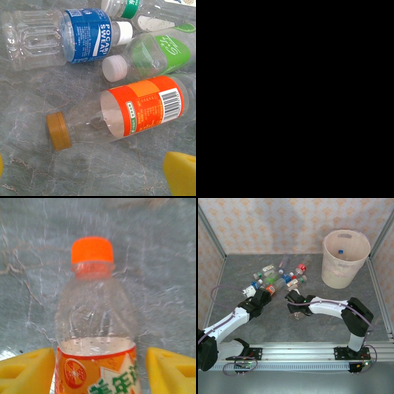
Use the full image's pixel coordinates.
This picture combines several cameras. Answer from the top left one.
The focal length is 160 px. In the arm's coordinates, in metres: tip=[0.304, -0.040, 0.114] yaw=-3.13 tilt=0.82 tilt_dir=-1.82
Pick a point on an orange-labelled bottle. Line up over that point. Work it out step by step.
Orange-labelled bottle: at (136, 109)
Where the gripper would land: (60, 157)
Gap right in the picture ≈ 0.068 m
Gap up in the picture ≈ 0.046 m
Picture right, in the arm's axes = (cos(yaw), sin(yaw)) = (cos(-3.13), sin(-3.13)) = (-1.000, -0.012)
Picture up, in the arm's axes = (-sin(yaw), cos(yaw)) = (0.012, -1.000)
Move = gap right × picture right + gap up × picture up = 0.068 × (-1.000, -0.012) + 0.046 × (0.012, -1.000) = (-0.067, -0.047) m
Goal = tip + move = (0.304, -0.040) + (-0.067, -0.047) = (0.237, -0.087) m
Distance to move = √((-0.067)² + (-0.047)²) = 0.082 m
Lined up to begin with (within 0.02 m)? 0.082 ≥ 0.02, so no
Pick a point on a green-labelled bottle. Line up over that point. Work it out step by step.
Green-labelled bottle: at (157, 54)
Where the gripper would land: (60, 157)
Gap right in the picture ≈ 0.105 m
Gap up in the picture ≈ 0.118 m
Picture right, in the arm's axes = (cos(yaw), sin(yaw)) = (cos(-3.13), sin(-3.13)) = (-1.000, -0.012)
Picture up, in the arm's axes = (-sin(yaw), cos(yaw)) = (0.012, -1.000)
Move = gap right × picture right + gap up × picture up = 0.105 × (-1.000, -0.012) + 0.118 × (0.012, -1.000) = (-0.104, -0.119) m
Goal = tip + move = (0.304, -0.040) + (-0.104, -0.119) = (0.200, -0.159) m
Distance to move = √((-0.104)² + (-0.119)²) = 0.158 m
Lined up to begin with (within 0.02 m)? 0.158 ≥ 0.02, so no
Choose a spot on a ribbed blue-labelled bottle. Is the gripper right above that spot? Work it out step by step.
Ribbed blue-labelled bottle: at (62, 37)
Where the gripper would land: (60, 157)
Gap right in the picture ≈ -0.010 m
Gap up in the picture ≈ 0.122 m
Picture right, in the arm's axes = (cos(yaw), sin(yaw)) = (cos(-3.13), sin(-3.13)) = (-1.000, -0.012)
Picture up, in the arm's axes = (-sin(yaw), cos(yaw)) = (0.012, -1.000)
Move = gap right × picture right + gap up × picture up = -0.010 × (-1.000, -0.012) + 0.122 × (0.012, -1.000) = (0.011, -0.122) m
Goal = tip + move = (0.304, -0.040) + (0.011, -0.122) = (0.315, -0.162) m
Distance to move = √(0.011² + (-0.122)²) = 0.122 m
Lined up (within 0.02 m)? 0.122 ≥ 0.02, so no
